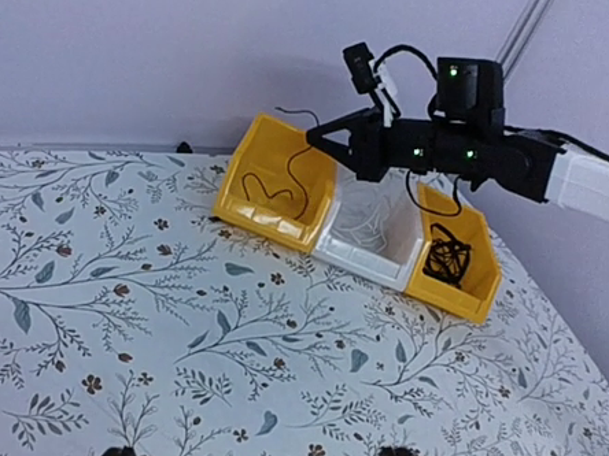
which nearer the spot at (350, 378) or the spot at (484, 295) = spot at (350, 378)
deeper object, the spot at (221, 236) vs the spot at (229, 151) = spot at (229, 151)
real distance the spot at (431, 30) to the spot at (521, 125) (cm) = 27.1
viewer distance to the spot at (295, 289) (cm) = 51.3
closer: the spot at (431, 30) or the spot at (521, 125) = spot at (431, 30)
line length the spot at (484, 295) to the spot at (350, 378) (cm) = 22.2
